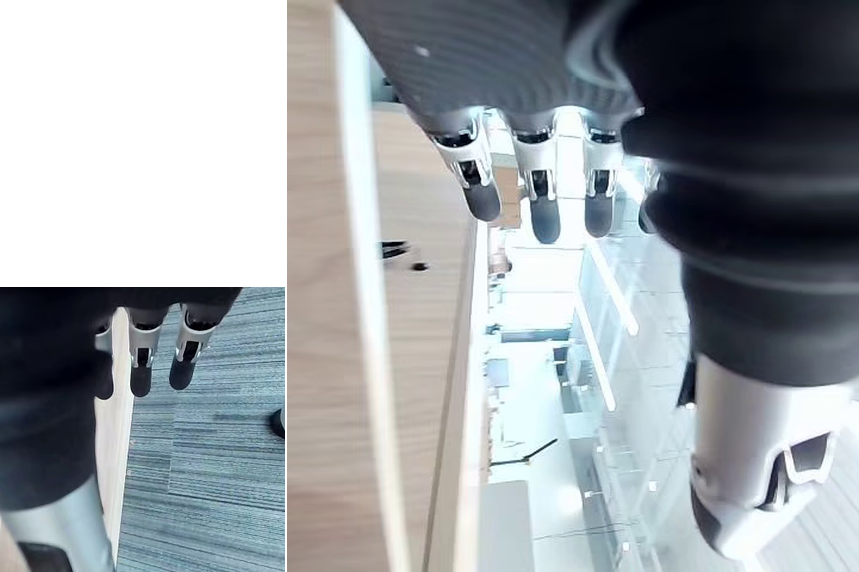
> Is pixel <67, 562> set back farther from the camera than pixel <252, 541>? Write 1 for yes and 0 for no.
0
> Please tell me the depth of the grey carpet at <250, 491> as seen from the camera.
0.562 metres
> In this picture, how far from the camera is pixel <172, 446>?
0.630 metres
> What's the camera's distance to pixel <147, 439>?
0.655 metres
> From this vantage point, how far off is pixel <186, 511>?
0.593 metres
> Compute the depth of pixel <205, 443> in camera coordinates.
0.607 metres
